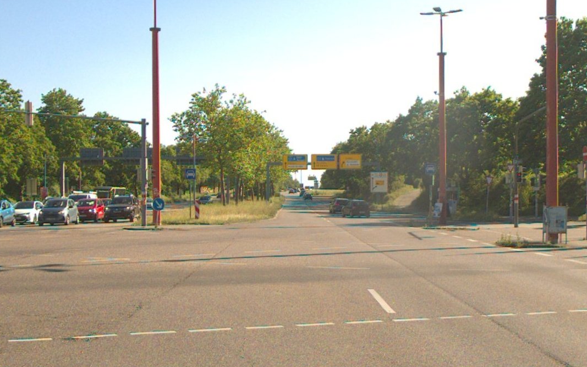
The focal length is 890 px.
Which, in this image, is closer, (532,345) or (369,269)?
(532,345)

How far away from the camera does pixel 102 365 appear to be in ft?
27.3

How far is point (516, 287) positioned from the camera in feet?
51.4

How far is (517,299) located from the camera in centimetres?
1403

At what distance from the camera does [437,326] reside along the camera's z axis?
11205mm

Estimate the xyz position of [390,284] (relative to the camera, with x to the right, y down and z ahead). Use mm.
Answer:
(1786, 1771, 16349)

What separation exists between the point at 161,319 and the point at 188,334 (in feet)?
4.20

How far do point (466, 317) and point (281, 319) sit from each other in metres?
2.50

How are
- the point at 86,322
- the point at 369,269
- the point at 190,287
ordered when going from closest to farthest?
the point at 86,322
the point at 190,287
the point at 369,269

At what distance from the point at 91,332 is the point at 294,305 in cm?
340

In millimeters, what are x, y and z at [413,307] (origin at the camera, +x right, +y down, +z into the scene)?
(1752, 1720, 12932)

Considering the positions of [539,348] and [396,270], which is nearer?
[539,348]

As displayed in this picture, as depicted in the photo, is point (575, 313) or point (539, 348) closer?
point (539, 348)

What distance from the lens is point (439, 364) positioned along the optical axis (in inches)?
335

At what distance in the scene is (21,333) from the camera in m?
10.4

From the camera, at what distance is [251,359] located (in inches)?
347

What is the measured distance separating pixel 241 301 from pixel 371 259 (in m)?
9.46

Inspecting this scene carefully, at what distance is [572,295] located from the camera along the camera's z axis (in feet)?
48.3

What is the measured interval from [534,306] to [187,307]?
16.7 feet

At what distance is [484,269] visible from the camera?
19614mm

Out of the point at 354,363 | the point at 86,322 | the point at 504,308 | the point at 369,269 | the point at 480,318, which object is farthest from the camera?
the point at 369,269

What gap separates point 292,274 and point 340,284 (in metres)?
2.21

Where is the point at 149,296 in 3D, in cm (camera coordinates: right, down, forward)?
(-225, 169, 1393)
